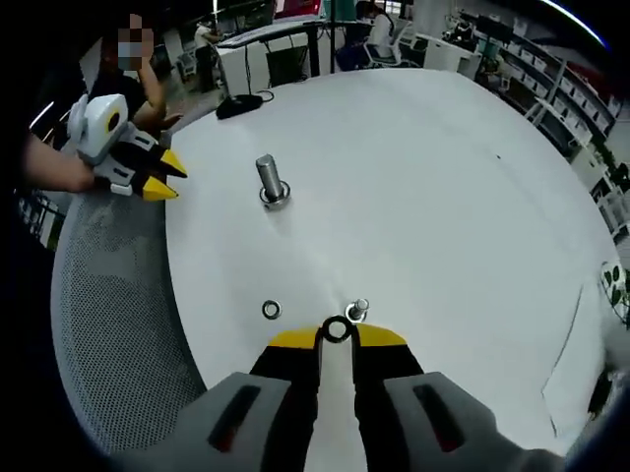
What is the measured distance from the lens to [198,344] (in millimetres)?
170

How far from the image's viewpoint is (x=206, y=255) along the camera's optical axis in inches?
8.71

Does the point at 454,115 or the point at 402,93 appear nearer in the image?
the point at 454,115

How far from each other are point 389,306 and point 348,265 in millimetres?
59

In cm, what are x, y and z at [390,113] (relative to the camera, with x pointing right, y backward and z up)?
(12.5, -36.0, 24.9)

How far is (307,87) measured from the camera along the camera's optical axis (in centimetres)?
43.6

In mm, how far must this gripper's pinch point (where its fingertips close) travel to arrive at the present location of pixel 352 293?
72

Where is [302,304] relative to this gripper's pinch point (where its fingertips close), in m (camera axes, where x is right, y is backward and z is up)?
(-0.037, -0.067, -0.012)

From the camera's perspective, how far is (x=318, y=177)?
0.895 feet

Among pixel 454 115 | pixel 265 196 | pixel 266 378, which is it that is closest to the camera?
pixel 266 378

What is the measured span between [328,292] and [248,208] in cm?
14.6

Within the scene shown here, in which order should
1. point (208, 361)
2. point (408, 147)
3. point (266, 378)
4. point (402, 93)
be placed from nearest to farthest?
point (266, 378)
point (208, 361)
point (408, 147)
point (402, 93)

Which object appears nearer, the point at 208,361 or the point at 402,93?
the point at 208,361

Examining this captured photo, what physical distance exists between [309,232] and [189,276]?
159 millimetres

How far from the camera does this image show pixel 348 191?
259 mm

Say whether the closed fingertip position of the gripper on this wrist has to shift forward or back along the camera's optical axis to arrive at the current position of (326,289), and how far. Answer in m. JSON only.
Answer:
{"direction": "forward", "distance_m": 0.074}

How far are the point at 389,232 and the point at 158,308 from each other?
0.299 metres

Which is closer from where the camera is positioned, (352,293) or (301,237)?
(352,293)

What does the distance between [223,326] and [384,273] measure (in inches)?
6.99

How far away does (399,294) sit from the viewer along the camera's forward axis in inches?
7.74

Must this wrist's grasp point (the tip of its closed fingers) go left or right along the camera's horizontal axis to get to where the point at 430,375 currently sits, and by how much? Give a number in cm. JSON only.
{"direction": "right", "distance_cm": 2.4}

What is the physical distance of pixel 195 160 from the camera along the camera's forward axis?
0.312 meters

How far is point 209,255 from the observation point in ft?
0.726

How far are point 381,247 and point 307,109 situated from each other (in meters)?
0.326

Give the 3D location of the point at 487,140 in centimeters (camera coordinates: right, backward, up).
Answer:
(36.4, -33.7, 21.9)

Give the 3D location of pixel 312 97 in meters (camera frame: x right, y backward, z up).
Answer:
(-0.038, -0.398, 0.314)

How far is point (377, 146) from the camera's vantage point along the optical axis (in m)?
0.305
